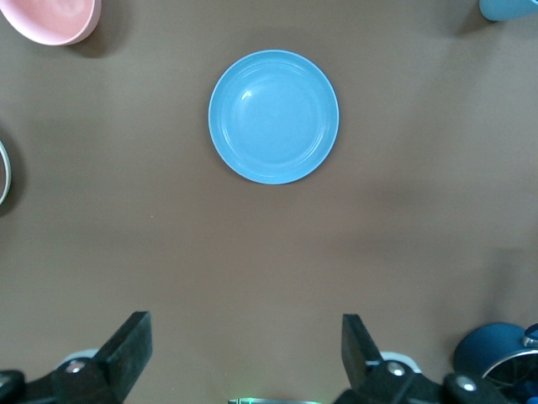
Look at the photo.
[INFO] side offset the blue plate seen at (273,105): right 0.018 metres
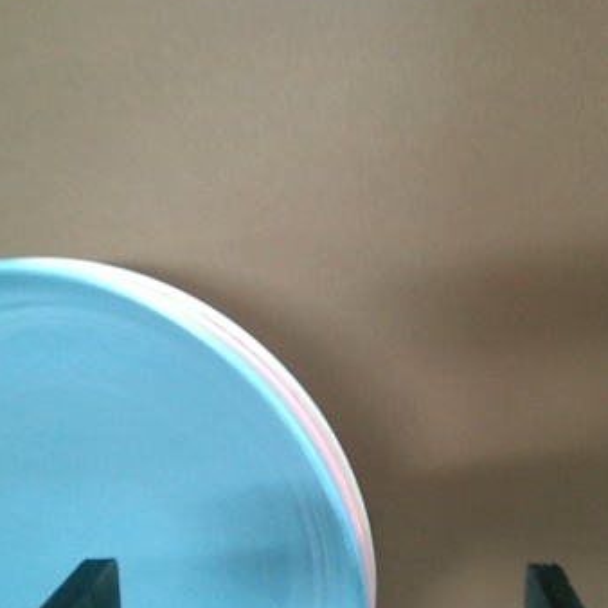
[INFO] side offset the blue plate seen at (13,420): left 0.110 metres
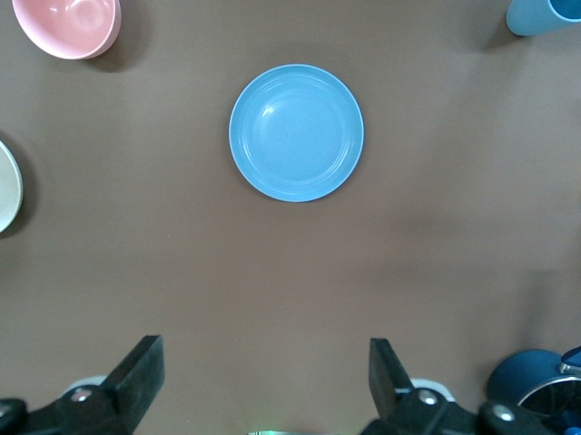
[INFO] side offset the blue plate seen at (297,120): right 0.021 metres
